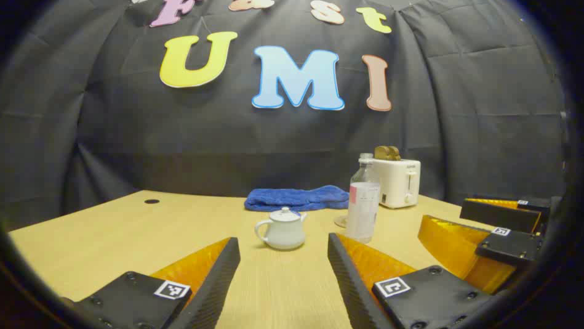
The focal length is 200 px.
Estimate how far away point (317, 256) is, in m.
0.317
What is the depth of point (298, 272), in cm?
26.7
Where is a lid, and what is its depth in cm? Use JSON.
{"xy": [284, 214], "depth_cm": 36.5}
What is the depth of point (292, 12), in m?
0.771
